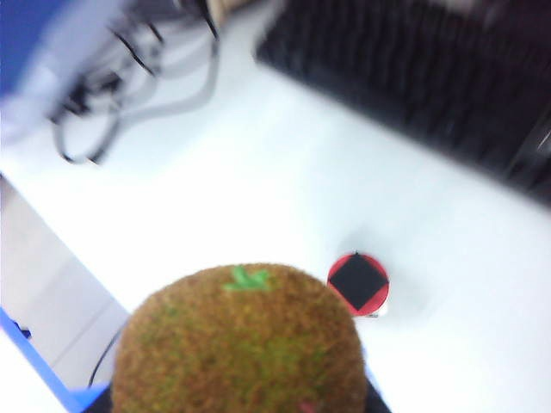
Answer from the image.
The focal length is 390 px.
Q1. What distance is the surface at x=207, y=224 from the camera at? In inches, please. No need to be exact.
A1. approx. 17 in

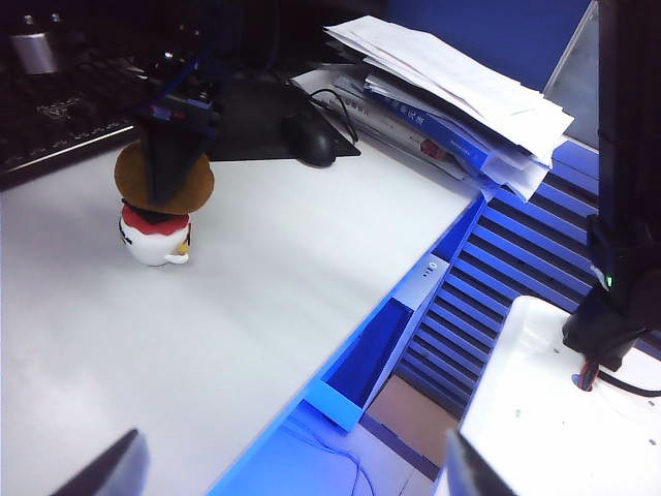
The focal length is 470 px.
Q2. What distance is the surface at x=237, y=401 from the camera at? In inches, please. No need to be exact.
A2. approx. 13 in

